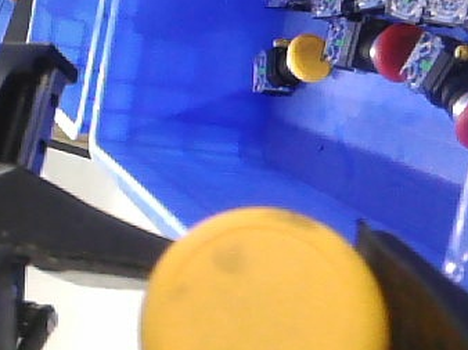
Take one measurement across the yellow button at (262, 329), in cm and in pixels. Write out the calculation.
Real size ~ 3.3 cm
Edges: (140, 329), (389, 329)
Apparent size = 389 - 140 = 249 px
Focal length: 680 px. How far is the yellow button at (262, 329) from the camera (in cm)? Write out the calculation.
Depth = focal length * real size / apparent size = 680 * 3.3 / 249 = 9.0 cm
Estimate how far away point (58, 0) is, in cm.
92.3
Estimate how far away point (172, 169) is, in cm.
49.8
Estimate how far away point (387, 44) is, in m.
0.437
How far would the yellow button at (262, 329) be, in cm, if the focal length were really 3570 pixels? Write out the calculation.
Depth = focal length * real size / apparent size = 3570 * 3.3 / 249 = 47.3 cm
